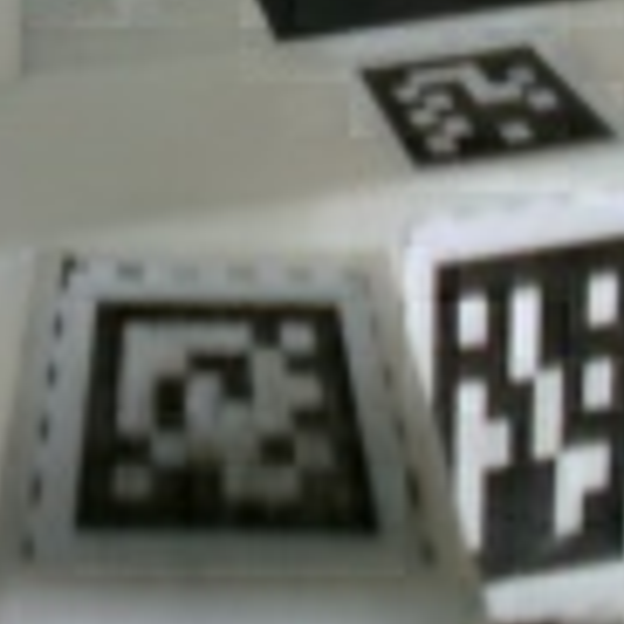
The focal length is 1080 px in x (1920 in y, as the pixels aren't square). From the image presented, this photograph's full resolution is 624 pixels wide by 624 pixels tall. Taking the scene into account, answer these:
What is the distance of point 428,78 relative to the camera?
4.87 inches

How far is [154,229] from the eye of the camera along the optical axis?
105mm

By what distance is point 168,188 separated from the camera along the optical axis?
0.355 ft

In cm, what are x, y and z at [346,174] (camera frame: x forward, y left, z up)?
(11.1, -0.3, 0.8)

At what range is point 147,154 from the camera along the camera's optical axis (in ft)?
0.37

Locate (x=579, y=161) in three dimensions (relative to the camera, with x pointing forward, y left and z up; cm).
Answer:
(11.4, -2.6, 0.9)

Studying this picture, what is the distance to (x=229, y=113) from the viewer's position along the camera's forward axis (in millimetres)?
118

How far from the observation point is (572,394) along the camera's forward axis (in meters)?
0.12

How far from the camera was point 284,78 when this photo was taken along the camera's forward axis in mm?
122

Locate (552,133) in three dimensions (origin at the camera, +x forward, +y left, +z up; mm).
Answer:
(117, -25, 11)

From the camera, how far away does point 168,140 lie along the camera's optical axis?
0.11 m

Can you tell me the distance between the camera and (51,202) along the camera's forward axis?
107 mm
